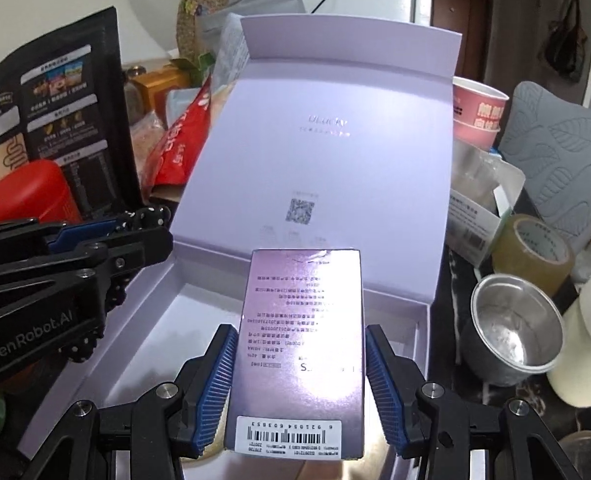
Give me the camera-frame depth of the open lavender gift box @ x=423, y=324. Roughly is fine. 8 in.
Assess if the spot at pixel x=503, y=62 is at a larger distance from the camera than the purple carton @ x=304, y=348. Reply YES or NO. YES.
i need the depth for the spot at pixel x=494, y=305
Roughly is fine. 9 in.
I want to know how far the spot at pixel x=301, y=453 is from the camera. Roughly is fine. 3 in.
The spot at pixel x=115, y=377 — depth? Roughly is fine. 8 in.
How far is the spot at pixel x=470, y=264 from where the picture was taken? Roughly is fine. 12 in.
